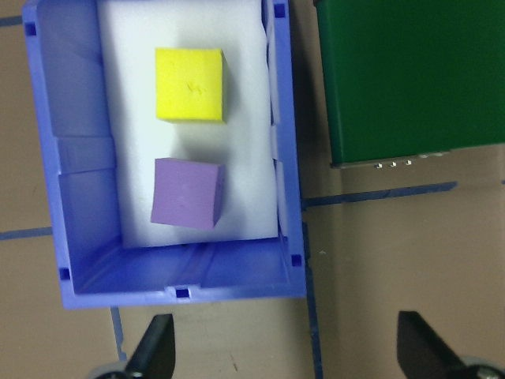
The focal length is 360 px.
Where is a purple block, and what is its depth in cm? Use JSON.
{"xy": [187, 193], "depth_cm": 34.0}
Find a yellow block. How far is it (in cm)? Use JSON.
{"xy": [189, 85], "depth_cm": 32.7}
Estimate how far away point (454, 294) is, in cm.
44.2
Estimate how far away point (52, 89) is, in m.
0.295
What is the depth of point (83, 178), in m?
0.330
